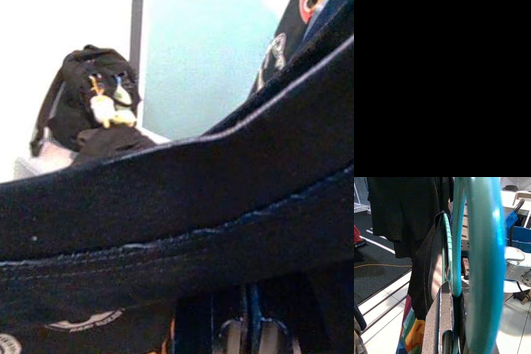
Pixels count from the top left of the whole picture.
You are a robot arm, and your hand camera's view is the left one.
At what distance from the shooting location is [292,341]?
61mm

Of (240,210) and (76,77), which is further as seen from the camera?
(76,77)

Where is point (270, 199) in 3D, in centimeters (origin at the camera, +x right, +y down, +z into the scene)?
(1.6, 0.4, 6.1)

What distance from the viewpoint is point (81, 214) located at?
0.206 ft

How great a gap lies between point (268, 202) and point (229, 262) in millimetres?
13

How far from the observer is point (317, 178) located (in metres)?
0.059

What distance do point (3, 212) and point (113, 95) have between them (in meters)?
1.066

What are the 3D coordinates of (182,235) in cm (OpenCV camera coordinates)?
(0.1, 1.0, 6.3)

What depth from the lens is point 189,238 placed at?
0.207ft

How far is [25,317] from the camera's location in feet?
0.245

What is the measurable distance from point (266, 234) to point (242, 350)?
0.076ft

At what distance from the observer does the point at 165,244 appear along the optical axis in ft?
0.210

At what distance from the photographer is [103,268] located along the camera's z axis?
6.6cm

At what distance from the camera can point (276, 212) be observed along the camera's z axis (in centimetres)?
6.1

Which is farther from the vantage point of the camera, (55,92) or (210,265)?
(55,92)

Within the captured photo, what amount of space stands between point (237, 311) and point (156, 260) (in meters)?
0.019

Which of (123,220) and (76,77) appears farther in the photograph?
(76,77)

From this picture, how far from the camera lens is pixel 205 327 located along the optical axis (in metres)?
0.068

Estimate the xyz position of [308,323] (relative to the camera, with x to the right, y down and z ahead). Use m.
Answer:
(0.024, 0.027, 0.064)
